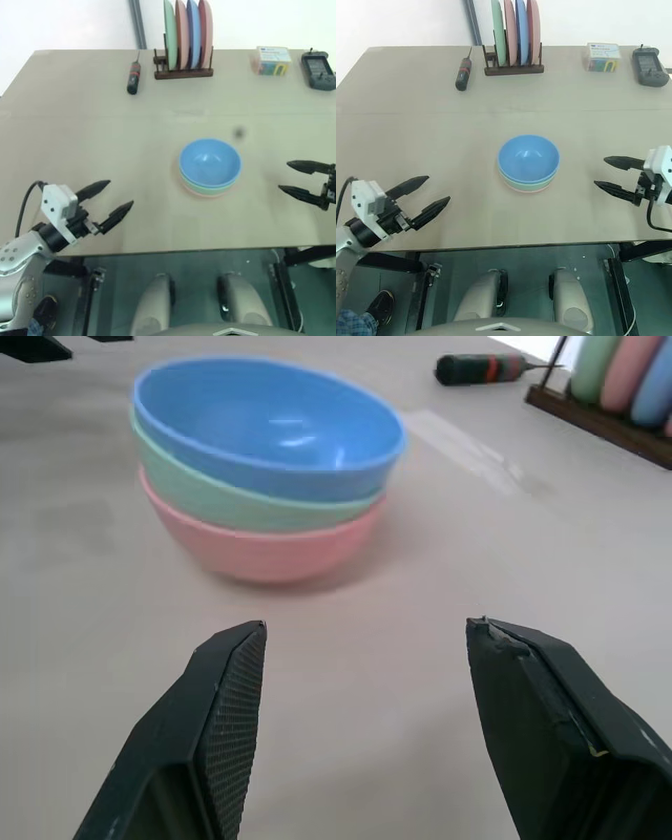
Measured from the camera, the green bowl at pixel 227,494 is 171 mm away.
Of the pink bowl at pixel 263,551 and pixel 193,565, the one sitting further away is pixel 193,565.
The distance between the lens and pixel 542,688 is 66 mm.
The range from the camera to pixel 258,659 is 92 mm.
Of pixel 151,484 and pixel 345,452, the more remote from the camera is pixel 345,452.
